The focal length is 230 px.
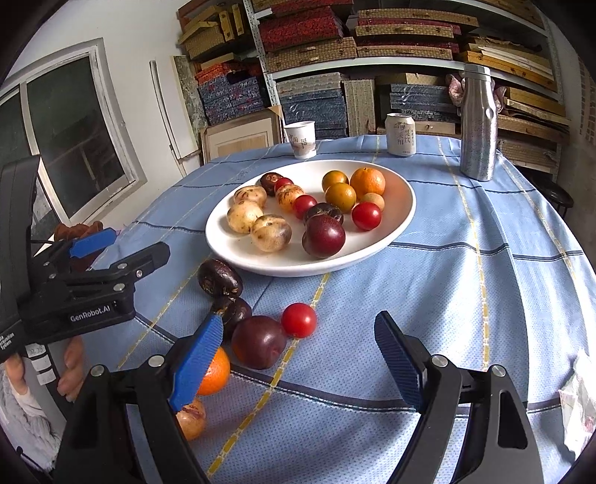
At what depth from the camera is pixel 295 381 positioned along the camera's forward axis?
0.143 metres

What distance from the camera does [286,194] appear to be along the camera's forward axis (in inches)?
11.14

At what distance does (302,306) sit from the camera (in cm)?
16.8

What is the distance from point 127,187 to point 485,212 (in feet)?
5.411

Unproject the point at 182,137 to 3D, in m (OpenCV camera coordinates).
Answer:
(-0.837, -0.836, 1.332)

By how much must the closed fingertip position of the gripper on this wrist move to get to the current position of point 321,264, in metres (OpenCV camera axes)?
(0.016, -0.029, 0.046)

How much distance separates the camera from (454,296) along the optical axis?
0.518 feet

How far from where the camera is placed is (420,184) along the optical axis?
0.316 m

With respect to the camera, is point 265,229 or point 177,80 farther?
point 177,80

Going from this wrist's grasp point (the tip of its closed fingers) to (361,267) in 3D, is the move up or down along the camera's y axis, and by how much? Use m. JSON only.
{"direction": "up", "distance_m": 0.024}

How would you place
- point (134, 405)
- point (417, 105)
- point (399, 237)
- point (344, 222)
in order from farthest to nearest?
1. point (417, 105)
2. point (344, 222)
3. point (399, 237)
4. point (134, 405)

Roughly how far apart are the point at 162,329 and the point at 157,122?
1.548 metres

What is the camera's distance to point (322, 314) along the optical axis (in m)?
0.184

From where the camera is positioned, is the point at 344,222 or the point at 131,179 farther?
the point at 131,179

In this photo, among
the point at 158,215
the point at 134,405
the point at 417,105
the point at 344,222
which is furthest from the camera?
the point at 417,105

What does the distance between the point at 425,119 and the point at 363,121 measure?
37.5cm

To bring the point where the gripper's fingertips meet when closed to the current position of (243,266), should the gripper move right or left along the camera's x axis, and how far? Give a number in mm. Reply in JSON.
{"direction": "left", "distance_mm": 49}

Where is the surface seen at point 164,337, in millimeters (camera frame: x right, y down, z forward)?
(-137, 84, 192)

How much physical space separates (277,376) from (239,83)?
1.694 meters

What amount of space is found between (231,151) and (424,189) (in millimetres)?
1399

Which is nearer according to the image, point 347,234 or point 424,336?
point 424,336

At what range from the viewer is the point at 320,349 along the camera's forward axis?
0.160m

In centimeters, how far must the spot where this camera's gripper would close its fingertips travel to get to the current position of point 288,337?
5.4

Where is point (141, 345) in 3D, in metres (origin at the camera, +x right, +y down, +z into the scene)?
(-0.167, 0.096, 0.187)

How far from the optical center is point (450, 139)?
1.390 feet

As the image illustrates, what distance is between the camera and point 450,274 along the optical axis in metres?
0.176

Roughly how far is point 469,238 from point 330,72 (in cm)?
133.4
